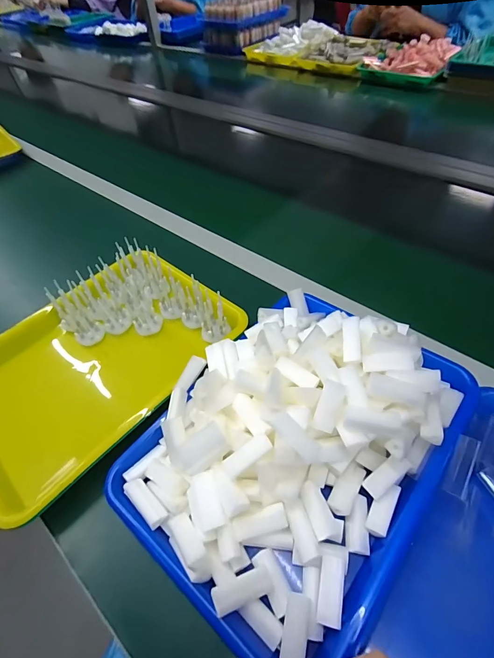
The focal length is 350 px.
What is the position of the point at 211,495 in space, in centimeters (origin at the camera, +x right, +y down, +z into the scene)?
(-3.1, 14.5, 30.5)

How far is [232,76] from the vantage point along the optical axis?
4.506 feet

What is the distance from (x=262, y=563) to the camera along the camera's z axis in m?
0.29

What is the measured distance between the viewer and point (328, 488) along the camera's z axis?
32.2 cm

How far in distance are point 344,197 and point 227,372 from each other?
580 millimetres

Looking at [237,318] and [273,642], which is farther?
[237,318]

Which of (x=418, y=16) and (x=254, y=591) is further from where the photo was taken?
(x=418, y=16)

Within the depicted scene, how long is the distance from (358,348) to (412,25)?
136.5cm

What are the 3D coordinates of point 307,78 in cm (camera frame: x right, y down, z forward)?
(20.2, -83.1, 115.8)

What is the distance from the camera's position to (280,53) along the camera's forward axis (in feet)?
4.00

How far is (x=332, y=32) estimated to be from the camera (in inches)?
47.36

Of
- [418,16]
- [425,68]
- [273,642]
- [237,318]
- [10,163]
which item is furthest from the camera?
[418,16]

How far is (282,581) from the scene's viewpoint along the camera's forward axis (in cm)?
28.6

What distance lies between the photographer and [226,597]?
272 millimetres

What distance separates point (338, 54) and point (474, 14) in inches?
16.47

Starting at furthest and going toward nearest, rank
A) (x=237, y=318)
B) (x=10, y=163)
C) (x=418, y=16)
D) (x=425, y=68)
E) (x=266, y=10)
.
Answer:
(x=266, y=10), (x=418, y=16), (x=425, y=68), (x=10, y=163), (x=237, y=318)

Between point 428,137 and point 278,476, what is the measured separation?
4.777 ft

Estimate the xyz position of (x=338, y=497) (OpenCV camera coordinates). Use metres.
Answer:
(0.083, 0.152, 0.314)

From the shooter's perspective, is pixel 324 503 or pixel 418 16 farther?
pixel 418 16

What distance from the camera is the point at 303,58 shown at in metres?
1.15

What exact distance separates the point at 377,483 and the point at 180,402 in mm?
204

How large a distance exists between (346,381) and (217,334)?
19.1 centimetres

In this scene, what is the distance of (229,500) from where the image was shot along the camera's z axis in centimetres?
30.1
